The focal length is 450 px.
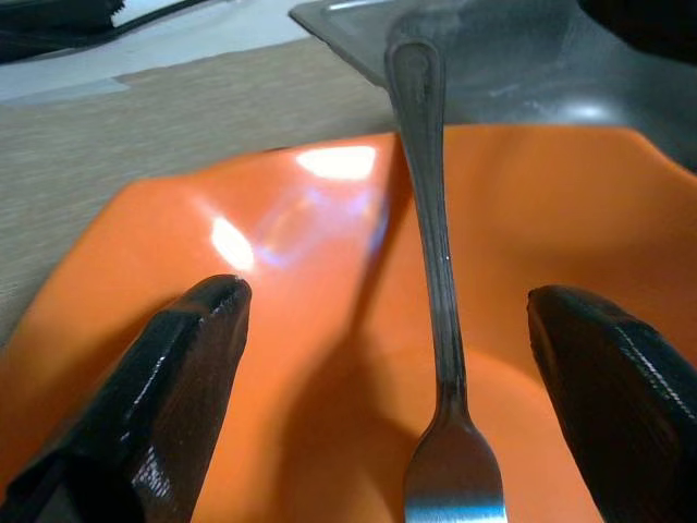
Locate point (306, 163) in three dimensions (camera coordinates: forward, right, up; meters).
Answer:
(0.133, -0.015, 0.031)

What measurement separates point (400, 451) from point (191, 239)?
0.285ft

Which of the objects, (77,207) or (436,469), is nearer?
(436,469)

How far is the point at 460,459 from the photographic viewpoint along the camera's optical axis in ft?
0.371

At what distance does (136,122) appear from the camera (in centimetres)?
25.1

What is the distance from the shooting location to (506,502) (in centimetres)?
12.2

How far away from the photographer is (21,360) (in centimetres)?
8.9

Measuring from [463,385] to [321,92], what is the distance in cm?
22.5

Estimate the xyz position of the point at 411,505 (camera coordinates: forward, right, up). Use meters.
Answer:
(0.112, 0.014, -0.062)

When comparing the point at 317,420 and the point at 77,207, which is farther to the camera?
the point at 77,207

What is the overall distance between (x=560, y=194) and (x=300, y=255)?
0.085m

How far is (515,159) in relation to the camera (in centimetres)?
14.0

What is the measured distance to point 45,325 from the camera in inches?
3.68

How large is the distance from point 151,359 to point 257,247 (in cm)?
6.9

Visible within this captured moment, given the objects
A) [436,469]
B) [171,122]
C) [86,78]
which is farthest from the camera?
[86,78]

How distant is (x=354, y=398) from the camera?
141 mm

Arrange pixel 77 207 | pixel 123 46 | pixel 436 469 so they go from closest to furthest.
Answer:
pixel 436 469 → pixel 77 207 → pixel 123 46

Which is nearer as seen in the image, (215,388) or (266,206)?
(215,388)

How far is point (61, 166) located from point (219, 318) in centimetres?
19.8

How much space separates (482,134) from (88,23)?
31.4 cm

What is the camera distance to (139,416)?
0.059m

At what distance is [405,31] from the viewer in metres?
0.391

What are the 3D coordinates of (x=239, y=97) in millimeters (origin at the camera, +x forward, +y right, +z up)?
(275, -73, 106)
